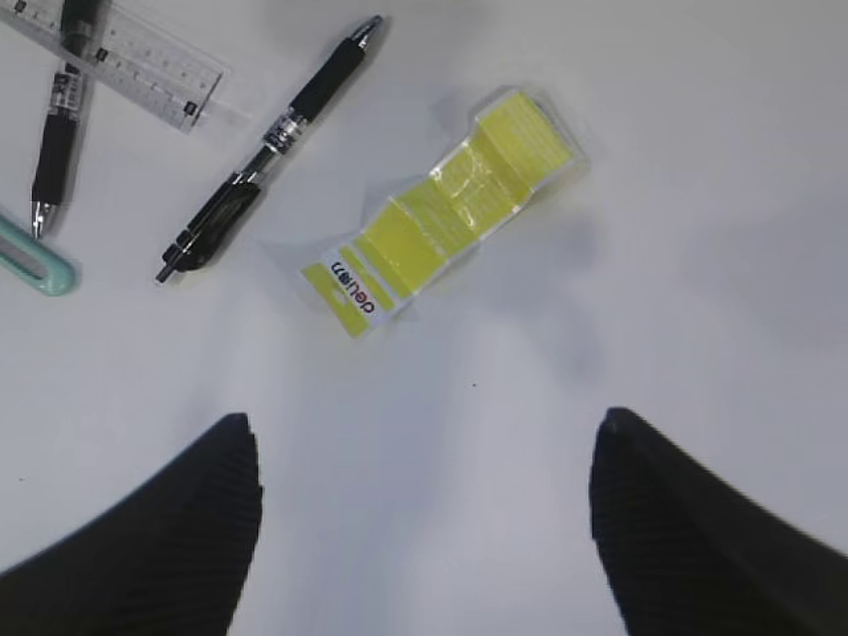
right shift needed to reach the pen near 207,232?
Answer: no
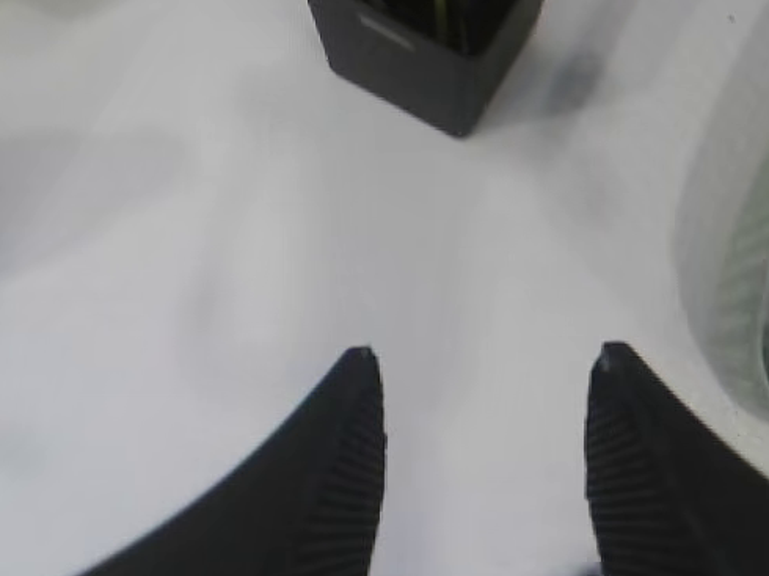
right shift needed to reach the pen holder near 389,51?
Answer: no
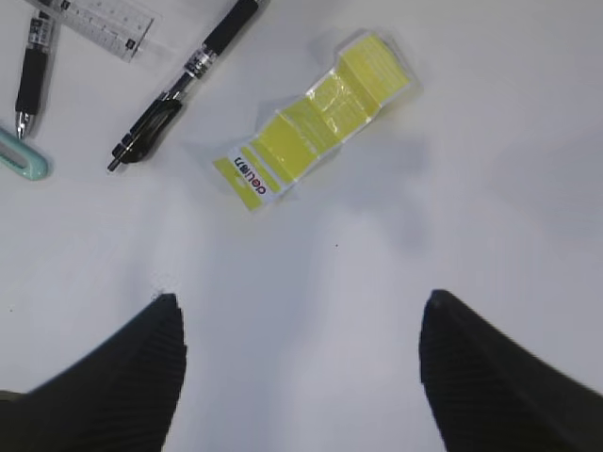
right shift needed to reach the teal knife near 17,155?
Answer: no
